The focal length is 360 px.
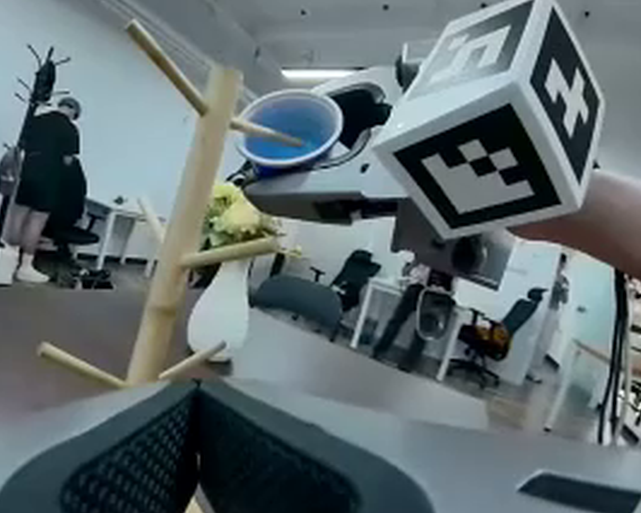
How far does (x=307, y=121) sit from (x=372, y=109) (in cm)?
4.5

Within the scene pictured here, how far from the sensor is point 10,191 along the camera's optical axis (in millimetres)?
1520

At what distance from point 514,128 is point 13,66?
11.711 feet

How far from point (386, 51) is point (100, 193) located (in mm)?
4052

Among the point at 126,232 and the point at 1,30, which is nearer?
the point at 1,30

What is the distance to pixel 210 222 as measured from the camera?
1.845ft

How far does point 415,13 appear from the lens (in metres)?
3.706

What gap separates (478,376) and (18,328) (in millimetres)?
4675

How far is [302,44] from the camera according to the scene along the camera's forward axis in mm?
4639

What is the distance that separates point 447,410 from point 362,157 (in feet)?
2.245

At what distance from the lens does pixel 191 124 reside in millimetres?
4408

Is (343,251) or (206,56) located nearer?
(206,56)

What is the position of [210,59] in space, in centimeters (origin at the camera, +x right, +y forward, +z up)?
(-118.4, 378.5, 235.2)

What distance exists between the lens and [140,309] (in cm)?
69.5

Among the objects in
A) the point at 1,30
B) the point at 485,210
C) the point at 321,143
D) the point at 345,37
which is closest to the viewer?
the point at 485,210

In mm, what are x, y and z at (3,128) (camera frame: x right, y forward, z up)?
(-2621, 2155, 1054)

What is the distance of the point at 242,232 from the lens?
56.7 centimetres

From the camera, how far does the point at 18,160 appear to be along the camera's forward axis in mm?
1492

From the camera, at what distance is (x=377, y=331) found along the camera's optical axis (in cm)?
432.0

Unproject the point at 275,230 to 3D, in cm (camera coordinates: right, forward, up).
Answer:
(-7.0, 59.3, 4.2)

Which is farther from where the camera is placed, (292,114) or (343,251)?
(343,251)

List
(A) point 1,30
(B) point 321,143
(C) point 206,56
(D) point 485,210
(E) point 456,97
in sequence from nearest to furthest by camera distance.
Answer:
1. (E) point 456,97
2. (D) point 485,210
3. (B) point 321,143
4. (A) point 1,30
5. (C) point 206,56
